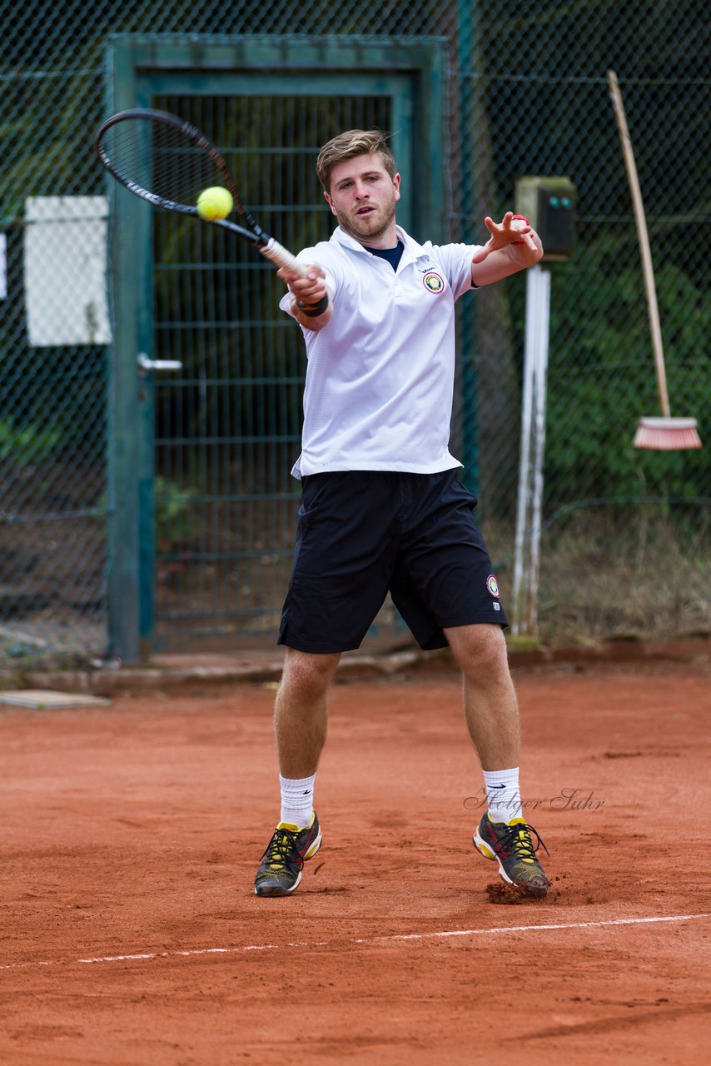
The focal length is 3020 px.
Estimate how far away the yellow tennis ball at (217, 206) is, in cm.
811.7
